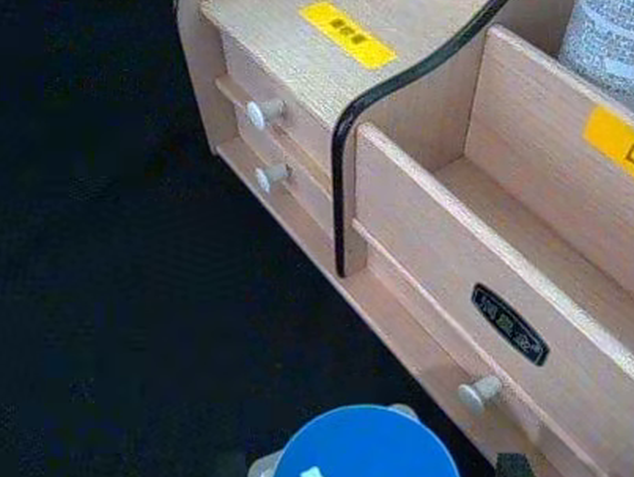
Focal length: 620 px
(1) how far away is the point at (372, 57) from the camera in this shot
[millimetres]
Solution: 243 millimetres.
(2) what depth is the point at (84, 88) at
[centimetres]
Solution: 37 centimetres.
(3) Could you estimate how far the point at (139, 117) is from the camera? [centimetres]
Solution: 35 centimetres.
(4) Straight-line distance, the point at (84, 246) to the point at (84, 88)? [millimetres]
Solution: 118 millimetres.
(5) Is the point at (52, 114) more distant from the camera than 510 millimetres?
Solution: Nope.
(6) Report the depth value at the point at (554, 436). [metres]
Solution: 0.20 metres.
